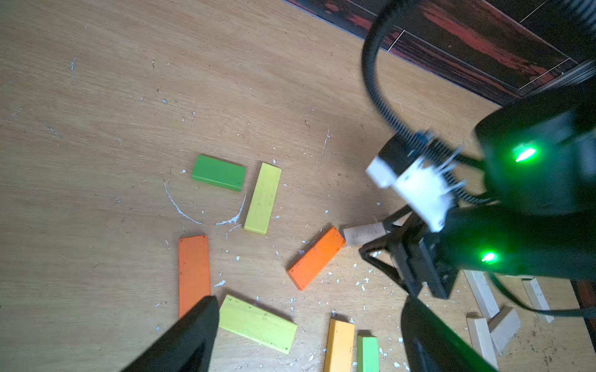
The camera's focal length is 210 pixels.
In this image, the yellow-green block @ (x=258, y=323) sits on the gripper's left.
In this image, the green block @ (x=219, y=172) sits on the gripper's left.
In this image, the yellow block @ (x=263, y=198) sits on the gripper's left.
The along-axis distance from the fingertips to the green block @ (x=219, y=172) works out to 7.2 inches.
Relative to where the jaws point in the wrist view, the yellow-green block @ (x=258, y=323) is 5.5 inches down.
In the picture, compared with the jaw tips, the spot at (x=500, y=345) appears lower.
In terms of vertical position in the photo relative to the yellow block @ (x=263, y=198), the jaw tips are further down.
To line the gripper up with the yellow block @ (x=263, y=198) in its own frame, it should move 2.2 inches left and 1.9 inches down.
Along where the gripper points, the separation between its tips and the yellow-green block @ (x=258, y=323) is 3.1 inches.
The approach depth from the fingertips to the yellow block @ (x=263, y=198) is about 7.0 inches.
